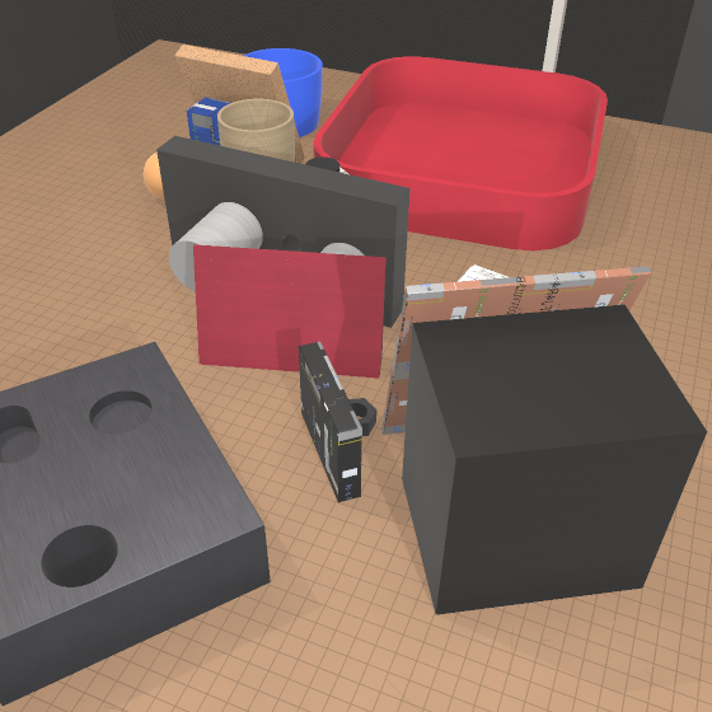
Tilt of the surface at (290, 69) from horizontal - 88°
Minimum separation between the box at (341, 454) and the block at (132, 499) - 6.5 centimetres
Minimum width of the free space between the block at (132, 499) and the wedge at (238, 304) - 4.3 centimetres
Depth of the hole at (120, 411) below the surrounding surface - 0.9 centimetres
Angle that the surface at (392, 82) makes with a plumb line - 0°
